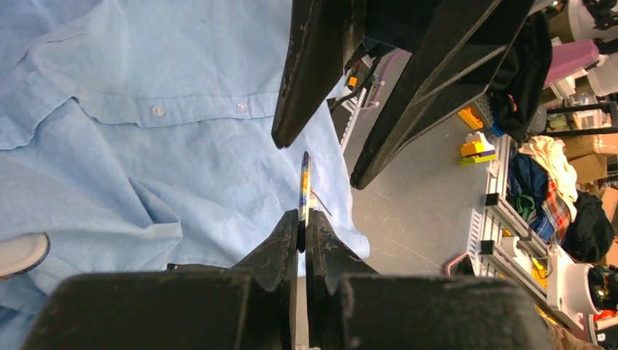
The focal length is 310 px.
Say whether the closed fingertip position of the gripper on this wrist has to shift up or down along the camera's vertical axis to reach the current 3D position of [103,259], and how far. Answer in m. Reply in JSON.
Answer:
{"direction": "down", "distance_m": 0.037}

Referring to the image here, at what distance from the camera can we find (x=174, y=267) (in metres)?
0.29

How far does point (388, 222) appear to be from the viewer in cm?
47.6

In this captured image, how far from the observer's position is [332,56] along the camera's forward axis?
0.434 ft

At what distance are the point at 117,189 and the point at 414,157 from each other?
0.46 meters

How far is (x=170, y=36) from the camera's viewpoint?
328mm

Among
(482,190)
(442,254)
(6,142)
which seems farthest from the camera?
(482,190)

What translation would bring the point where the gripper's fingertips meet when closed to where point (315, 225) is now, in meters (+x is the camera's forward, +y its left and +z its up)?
(-0.033, -0.004, 0.001)

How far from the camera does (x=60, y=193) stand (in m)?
0.16

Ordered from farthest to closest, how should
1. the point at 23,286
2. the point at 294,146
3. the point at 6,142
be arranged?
the point at 294,146 > the point at 23,286 > the point at 6,142

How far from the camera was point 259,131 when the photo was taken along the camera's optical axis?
364 mm

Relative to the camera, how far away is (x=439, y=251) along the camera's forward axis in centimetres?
53.7

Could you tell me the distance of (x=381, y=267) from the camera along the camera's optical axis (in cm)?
44.9

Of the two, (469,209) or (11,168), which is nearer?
(11,168)

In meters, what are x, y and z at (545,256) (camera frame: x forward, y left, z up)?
(0.747, -0.567, -0.188)

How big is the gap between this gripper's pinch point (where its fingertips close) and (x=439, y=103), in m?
0.08

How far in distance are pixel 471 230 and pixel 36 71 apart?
2.179 ft

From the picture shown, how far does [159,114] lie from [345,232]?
9.71 inches

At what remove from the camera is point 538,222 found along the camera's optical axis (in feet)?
3.24

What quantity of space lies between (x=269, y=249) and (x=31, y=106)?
21.7 cm

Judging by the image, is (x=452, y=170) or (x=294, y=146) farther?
(x=452, y=170)

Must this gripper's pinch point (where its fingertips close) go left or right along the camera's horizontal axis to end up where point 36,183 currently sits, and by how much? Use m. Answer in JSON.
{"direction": "left", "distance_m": 0.130}

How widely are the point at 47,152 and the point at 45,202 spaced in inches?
3.30

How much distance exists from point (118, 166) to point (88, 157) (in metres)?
0.02

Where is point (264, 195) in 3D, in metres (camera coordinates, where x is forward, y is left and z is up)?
(0.349, 0.051, -0.018)

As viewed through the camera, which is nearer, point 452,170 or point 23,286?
point 23,286

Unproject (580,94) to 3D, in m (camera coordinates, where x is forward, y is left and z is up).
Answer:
(1.129, -0.983, 0.306)
